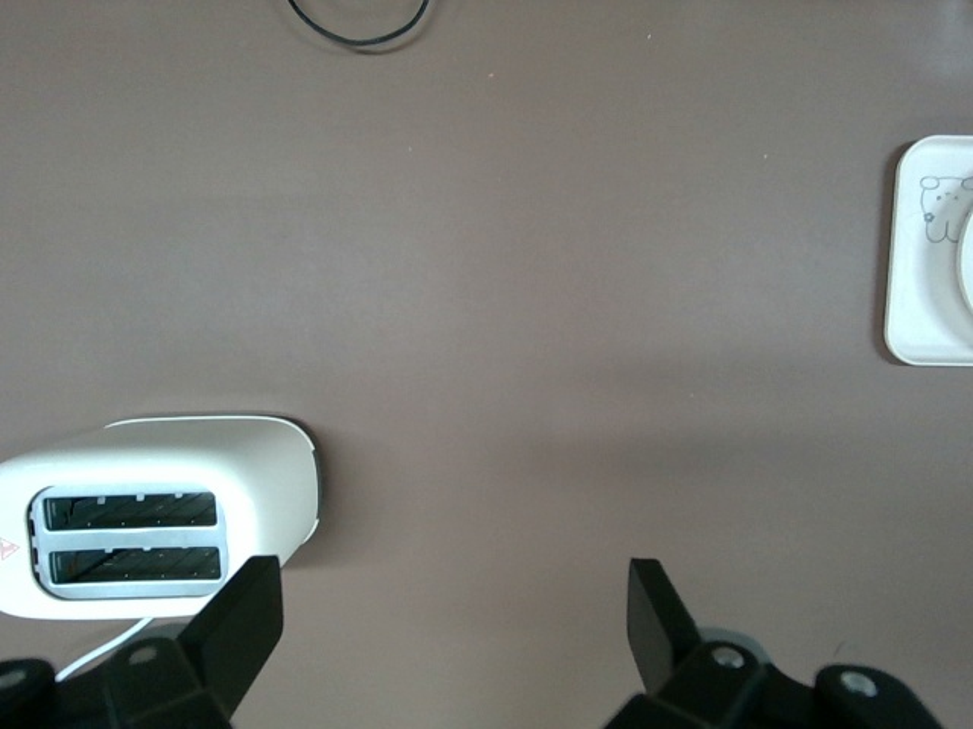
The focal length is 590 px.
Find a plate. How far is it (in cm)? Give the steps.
Location: (928, 310)
Edges: (928, 137), (928, 365)
Apparent span = 365 − 137 = 228 px
True span ≈ 22.2 cm
Depth = focal length × true span / apparent span = 590 × 22.2 / 228 = 57.4 cm
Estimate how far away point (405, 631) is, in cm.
61.3
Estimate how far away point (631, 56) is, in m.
0.563
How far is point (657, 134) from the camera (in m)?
0.569
